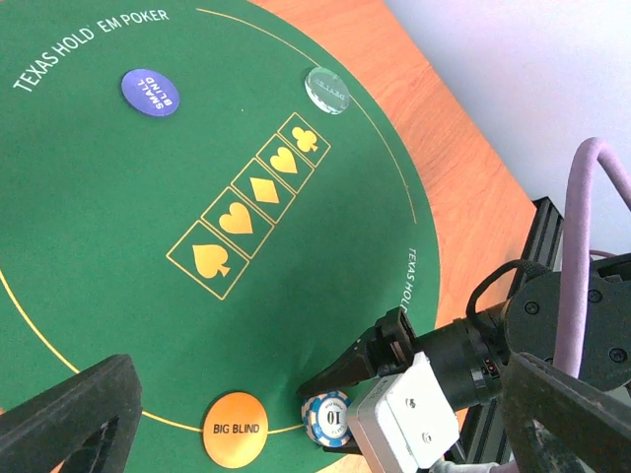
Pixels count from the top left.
- fingertip-to-purple-blue chip distance: 12 inches
